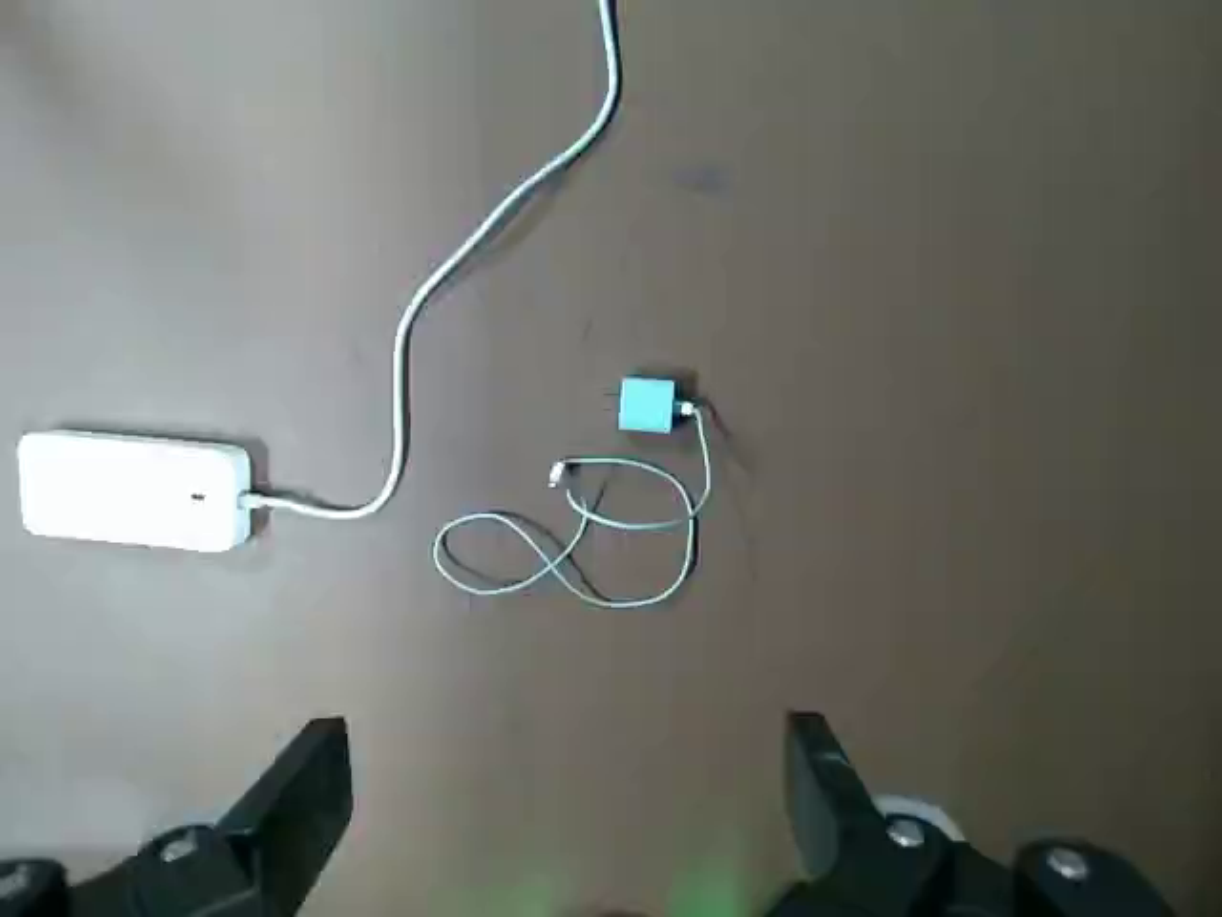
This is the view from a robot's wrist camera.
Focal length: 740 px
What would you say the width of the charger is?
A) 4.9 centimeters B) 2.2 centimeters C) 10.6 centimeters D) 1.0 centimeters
A
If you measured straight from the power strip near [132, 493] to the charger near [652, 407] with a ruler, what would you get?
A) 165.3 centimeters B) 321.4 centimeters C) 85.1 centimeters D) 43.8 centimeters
D
